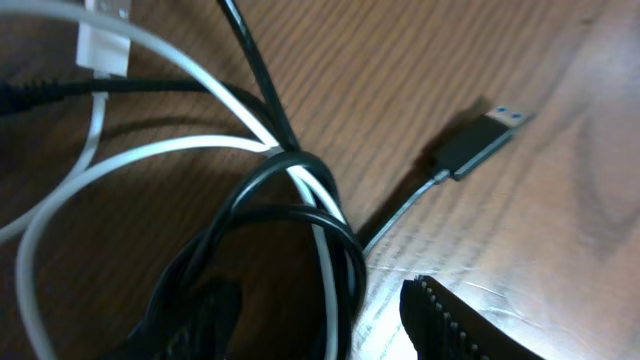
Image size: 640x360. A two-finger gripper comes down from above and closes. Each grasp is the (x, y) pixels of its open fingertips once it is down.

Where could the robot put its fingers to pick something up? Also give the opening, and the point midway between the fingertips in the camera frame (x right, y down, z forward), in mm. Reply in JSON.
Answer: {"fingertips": [[416, 128], [469, 202]], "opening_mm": 36, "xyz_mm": [47, -6, 127]}

